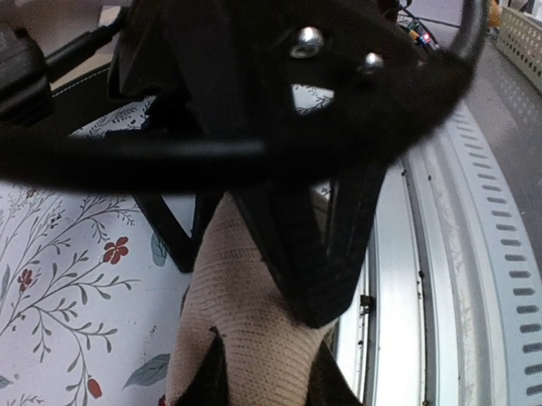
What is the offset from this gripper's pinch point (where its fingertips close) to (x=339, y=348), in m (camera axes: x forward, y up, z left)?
(0.017, -0.013, -0.030)

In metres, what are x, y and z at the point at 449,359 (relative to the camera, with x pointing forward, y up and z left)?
(0.099, -0.072, -0.081)

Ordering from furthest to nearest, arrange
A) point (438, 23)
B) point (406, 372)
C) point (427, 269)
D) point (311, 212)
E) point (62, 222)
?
1. point (438, 23)
2. point (62, 222)
3. point (427, 269)
4. point (406, 372)
5. point (311, 212)

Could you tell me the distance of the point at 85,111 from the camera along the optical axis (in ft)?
0.760

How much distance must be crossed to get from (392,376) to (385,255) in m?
0.061

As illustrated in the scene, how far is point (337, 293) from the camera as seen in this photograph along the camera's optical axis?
6.8cm

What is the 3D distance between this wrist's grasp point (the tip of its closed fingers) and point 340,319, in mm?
41

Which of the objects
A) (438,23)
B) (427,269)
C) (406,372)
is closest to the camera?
(406,372)

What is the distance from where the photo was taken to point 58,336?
0.114m

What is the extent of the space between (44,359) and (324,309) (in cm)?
15.0

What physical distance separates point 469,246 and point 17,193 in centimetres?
33.9

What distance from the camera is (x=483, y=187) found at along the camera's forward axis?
0.523 ft

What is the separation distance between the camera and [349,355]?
0.109m

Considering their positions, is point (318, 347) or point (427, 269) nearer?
point (318, 347)

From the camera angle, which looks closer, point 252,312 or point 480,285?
point 252,312

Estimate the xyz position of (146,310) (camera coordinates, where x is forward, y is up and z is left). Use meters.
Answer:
(0.125, -0.055, 0.060)

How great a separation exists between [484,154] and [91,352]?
28.7 cm

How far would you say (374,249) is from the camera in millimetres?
142

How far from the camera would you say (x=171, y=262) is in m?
0.143

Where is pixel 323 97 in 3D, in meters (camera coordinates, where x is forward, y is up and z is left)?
(0.237, 0.088, -0.047)

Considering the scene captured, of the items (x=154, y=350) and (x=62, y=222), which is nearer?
(x=154, y=350)

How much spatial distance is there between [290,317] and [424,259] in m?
0.099

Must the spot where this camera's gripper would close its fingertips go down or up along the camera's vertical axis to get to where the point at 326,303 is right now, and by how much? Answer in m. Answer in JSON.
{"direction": "up", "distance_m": 0.026}

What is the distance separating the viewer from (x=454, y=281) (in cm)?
12.2

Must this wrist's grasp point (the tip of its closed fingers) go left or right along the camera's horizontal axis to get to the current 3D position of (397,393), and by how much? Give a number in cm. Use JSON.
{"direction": "right", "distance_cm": 5.4}

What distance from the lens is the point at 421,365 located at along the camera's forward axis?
0.100 meters
